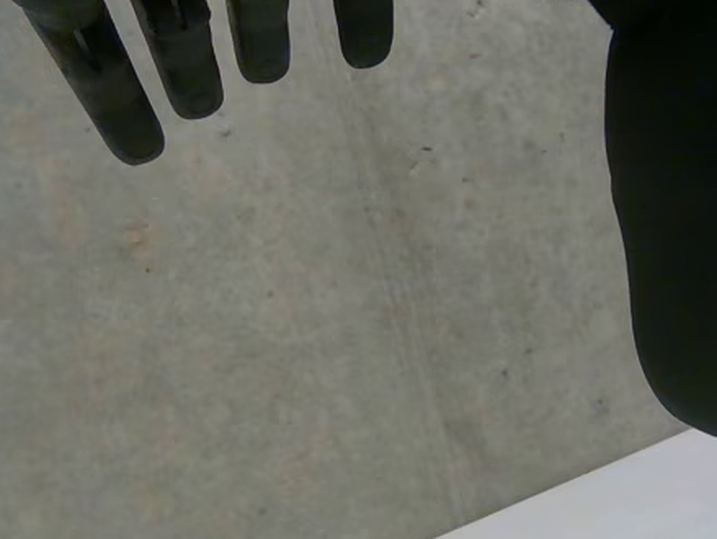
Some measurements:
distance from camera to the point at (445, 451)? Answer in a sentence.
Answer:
It's roughly 72.1 cm from the lens.
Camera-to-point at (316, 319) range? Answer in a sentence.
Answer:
I'd say 69.0 cm.
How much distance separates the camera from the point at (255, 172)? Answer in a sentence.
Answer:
Its depth is about 67.9 cm.
